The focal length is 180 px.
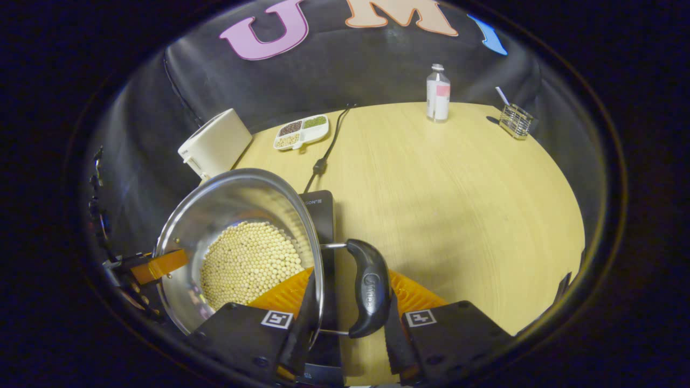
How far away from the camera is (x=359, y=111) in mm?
489

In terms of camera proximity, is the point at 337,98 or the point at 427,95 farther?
the point at 337,98

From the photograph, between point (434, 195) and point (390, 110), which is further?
point (390, 110)

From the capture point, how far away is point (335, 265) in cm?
17.5

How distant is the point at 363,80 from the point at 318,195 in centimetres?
47.2

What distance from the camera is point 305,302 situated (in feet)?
0.279

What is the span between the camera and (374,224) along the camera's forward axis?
0.253m

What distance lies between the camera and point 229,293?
0.156 metres

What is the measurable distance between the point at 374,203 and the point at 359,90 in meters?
0.453

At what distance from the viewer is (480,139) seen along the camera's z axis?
31.8 centimetres

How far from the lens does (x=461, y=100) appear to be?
453 mm

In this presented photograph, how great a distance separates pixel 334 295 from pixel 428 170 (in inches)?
10.95

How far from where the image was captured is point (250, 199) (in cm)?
19.9

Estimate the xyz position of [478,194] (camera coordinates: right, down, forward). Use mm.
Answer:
(235, -9, 240)

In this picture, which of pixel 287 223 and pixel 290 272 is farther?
pixel 287 223

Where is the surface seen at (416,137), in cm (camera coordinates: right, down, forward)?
(16.8, -16.3, 36.0)

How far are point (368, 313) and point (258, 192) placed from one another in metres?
0.178
